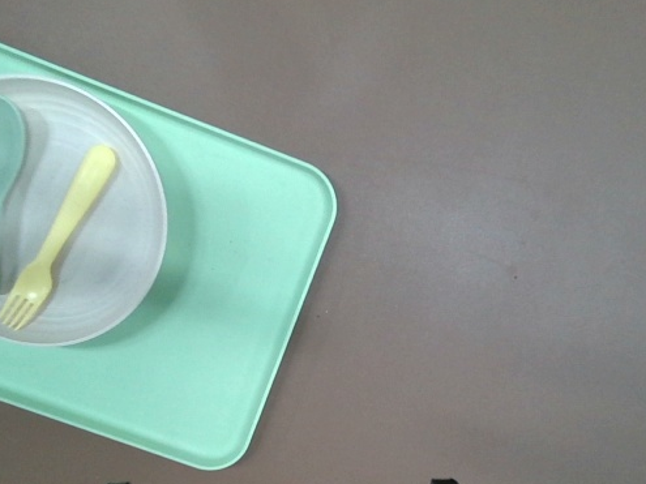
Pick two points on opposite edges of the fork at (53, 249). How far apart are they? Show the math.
True size ≈ 16.1 cm
Edge pixels: (11, 328), (109, 148)
Size in pixels = sqrt((109 - 11)^2 + (328 - 148)^2) = 205 px
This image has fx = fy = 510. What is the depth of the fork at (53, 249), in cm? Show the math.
Distance from the camera = focal length * true size / size in pixels = 510 * 16.1 / 205 = 40.1 cm
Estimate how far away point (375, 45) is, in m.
0.378
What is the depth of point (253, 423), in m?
0.418
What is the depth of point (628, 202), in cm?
40.1
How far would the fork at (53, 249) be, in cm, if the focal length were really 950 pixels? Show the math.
Distance from the camera = focal length * true size / size in pixels = 950 * 16.1 / 205 = 74.6 cm
